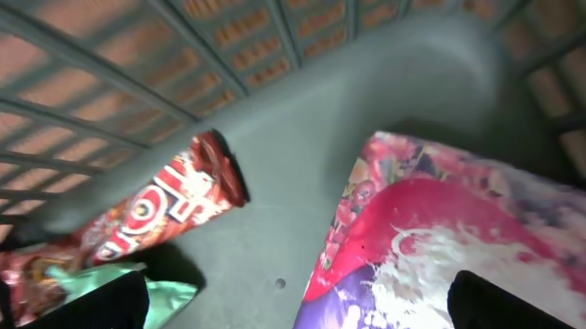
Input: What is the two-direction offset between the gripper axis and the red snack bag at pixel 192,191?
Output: To line the gripper up with the red snack bag at pixel 192,191 in its own frame, it should move 0.063 m left and 0.021 m down.
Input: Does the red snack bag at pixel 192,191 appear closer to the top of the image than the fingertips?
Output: Yes.
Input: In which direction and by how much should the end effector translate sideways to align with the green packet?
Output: 0.076 m left to line up with the green packet.
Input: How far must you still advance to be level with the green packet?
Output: The green packet is 0.070 m ahead.
